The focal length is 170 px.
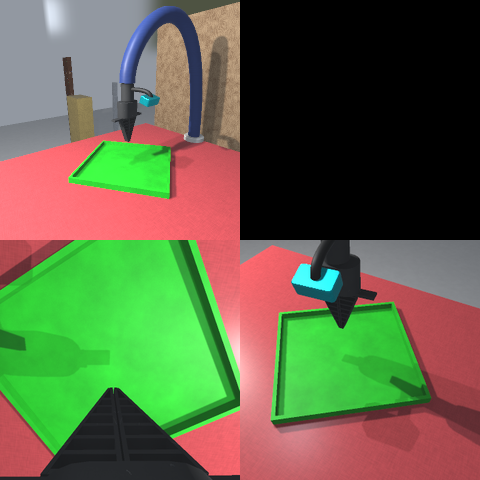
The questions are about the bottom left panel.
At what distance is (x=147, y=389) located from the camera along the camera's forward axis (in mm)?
260

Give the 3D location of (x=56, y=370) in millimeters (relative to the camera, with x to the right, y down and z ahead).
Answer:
(-94, 16, 238)

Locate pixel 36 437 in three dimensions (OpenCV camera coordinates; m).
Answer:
(-0.143, 0.133, 0.274)

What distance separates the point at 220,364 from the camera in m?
0.257

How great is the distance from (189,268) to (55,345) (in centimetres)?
19.7

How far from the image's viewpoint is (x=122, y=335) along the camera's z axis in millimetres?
231

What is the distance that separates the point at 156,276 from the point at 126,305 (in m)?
0.050

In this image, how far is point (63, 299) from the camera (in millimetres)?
209

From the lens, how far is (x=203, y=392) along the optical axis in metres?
0.270

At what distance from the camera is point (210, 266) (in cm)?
21.8

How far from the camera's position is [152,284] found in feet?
0.703

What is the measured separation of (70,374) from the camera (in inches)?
9.51

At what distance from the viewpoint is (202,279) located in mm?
204

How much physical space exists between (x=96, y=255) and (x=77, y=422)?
9.47 inches

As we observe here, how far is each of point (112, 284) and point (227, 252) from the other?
0.466 feet

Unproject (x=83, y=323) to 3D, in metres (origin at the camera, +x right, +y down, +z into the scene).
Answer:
(-0.050, -0.048, 0.221)
